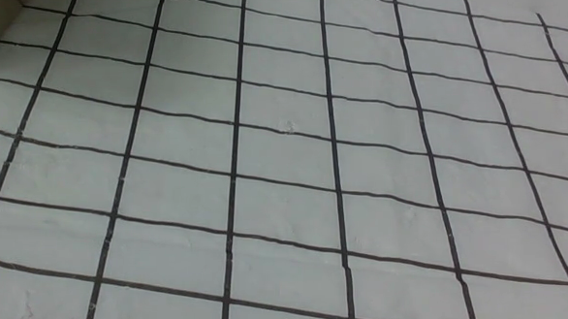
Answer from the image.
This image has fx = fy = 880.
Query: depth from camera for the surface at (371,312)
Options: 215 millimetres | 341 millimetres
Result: 341 millimetres
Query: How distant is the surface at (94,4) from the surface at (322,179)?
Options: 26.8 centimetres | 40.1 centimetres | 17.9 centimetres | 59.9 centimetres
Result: 17.9 centimetres
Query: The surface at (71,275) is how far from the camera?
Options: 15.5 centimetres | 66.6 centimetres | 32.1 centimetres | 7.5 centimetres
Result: 32.1 centimetres
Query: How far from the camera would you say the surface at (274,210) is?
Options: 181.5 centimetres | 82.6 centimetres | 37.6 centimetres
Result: 37.6 centimetres
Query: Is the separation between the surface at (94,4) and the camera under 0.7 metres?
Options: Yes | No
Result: Yes
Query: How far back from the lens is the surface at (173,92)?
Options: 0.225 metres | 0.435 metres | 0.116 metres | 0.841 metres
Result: 0.435 metres
